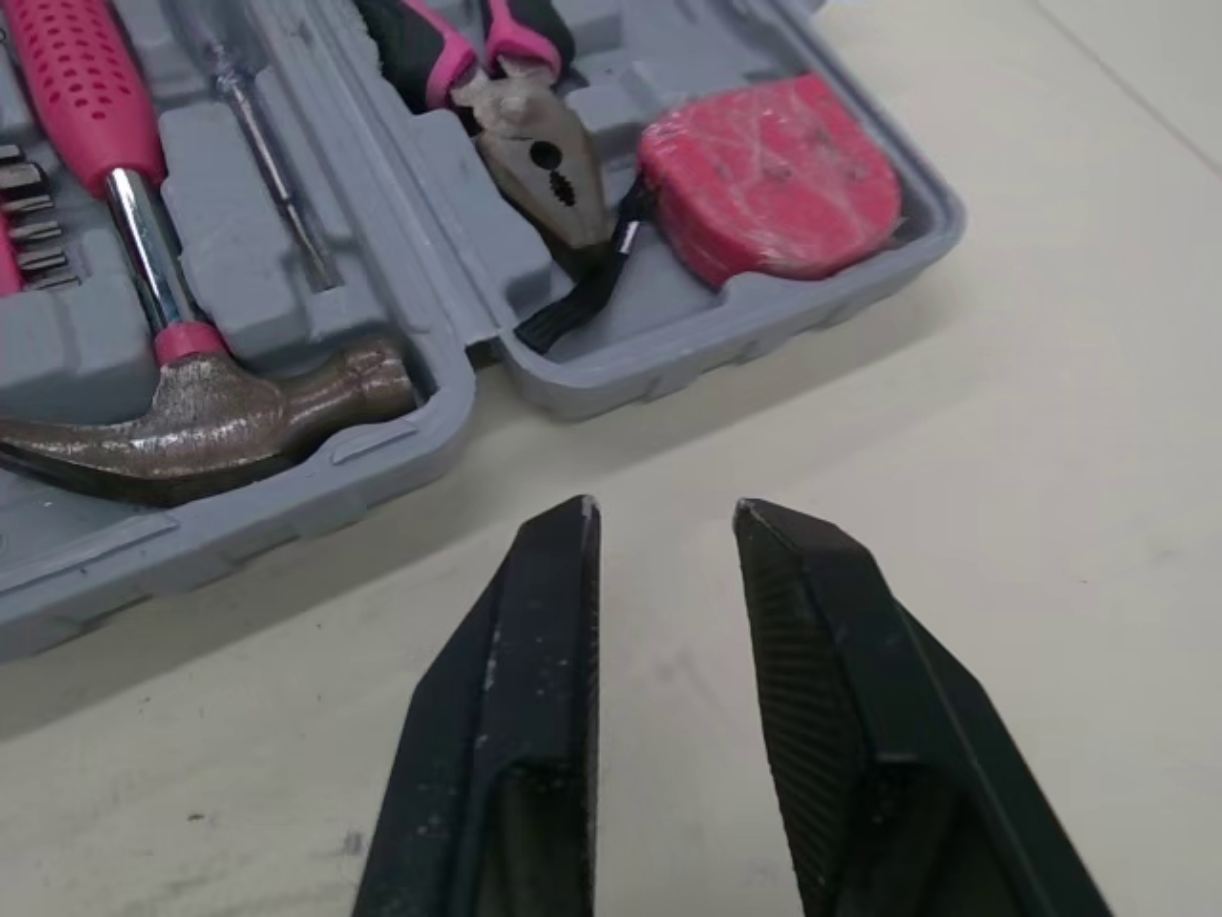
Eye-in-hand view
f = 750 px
The tape measure measures 5.8 cm across.
Weighing the tape measure against the hammer for camera distance, the nearer is the hammer.
Taking depth into account, the hammer and the tape measure are 13.2 cm apart.
